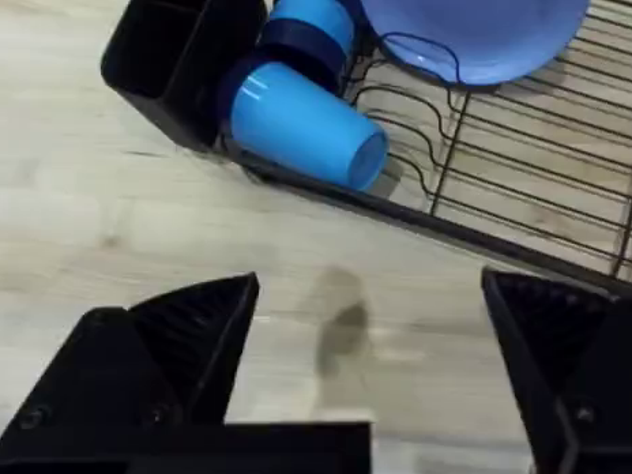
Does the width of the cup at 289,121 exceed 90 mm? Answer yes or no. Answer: No
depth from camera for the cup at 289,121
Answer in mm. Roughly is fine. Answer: 355
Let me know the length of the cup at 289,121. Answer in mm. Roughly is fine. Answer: 132
